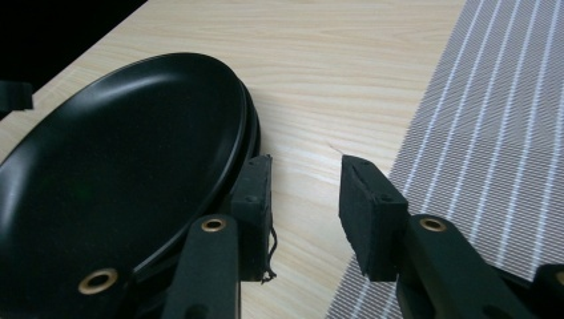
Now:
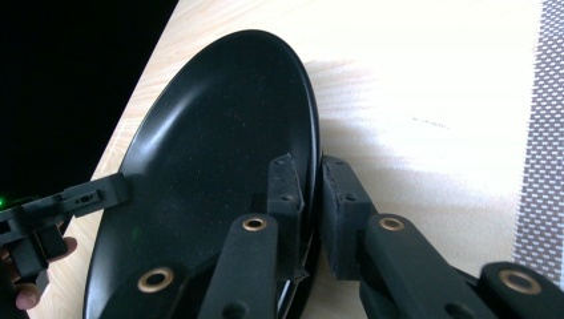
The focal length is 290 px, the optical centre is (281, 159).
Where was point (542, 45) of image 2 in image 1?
[412, 126]
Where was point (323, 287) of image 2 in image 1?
hidden
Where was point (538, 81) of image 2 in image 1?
[404, 146]
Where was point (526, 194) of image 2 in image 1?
hidden
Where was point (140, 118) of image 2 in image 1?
[95, 72]
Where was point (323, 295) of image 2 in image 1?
hidden
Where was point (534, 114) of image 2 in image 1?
[395, 164]
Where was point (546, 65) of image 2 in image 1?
[410, 138]
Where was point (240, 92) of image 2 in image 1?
[211, 84]
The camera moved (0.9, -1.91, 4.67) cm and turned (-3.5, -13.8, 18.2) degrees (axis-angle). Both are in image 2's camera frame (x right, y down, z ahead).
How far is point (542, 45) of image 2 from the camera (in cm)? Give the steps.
In image 1: (412, 126)
Lens distortion: small
Corrected for the turn = (412, 126) rotated by (3.5, 13.8, -18.2) degrees = (486, 43)
Shift in x = 486 - 542 = -56 px
Pixels from centre = 486 - 281 = 205 px
Depth = (focal length * move right - pixels from centre * move ahead) / shift = (290 * 0.9 - 205 * 4.67) / (-56) = (261 - 957.35) / (-56) = -696.35 / (-56) = 12.4 cm
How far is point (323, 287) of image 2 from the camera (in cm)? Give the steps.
In image 1: hidden, so can't triangulate
Depth by eye: about 14.2 cm
